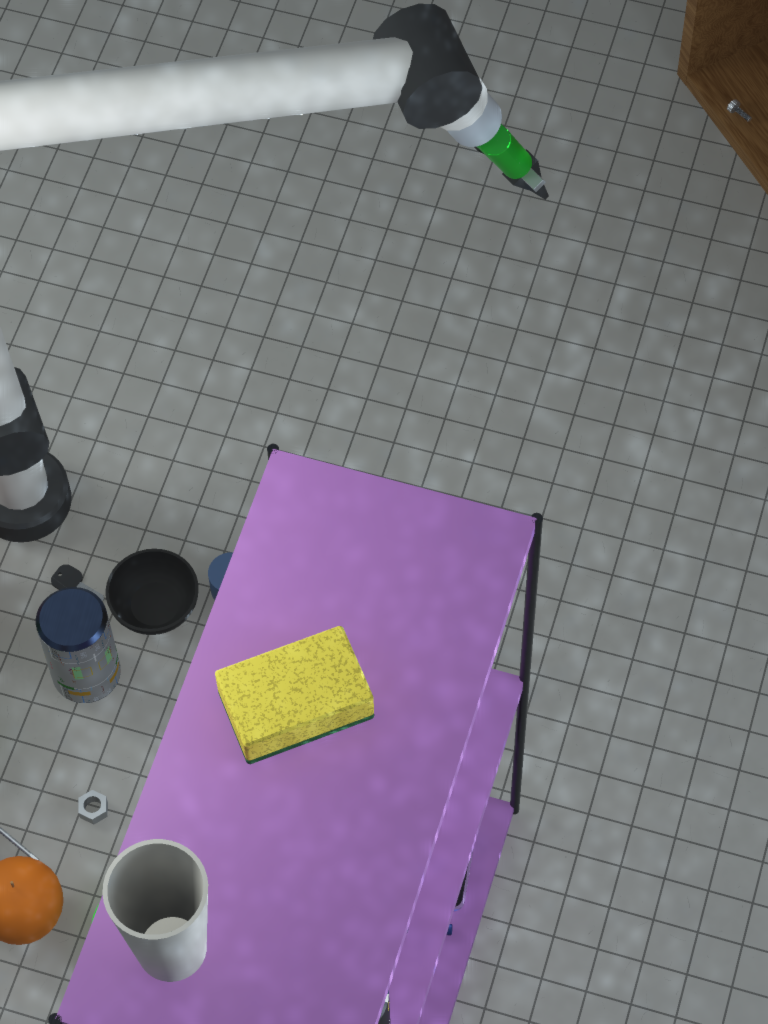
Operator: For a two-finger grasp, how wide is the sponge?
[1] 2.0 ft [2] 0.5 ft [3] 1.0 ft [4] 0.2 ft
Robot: [4] 0.2 ft
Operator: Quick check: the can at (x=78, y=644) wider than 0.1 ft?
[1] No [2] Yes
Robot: [2] Yes
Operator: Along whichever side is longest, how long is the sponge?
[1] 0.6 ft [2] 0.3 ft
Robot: [2] 0.3 ft
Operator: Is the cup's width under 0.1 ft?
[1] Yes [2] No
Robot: [2] No
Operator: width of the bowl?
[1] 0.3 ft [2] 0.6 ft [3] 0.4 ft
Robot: [1] 0.3 ft
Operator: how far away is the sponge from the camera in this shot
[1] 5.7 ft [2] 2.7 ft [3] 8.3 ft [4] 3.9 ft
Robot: [1] 5.7 ft
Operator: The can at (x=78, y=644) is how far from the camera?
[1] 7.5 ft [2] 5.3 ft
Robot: [1] 7.5 ft
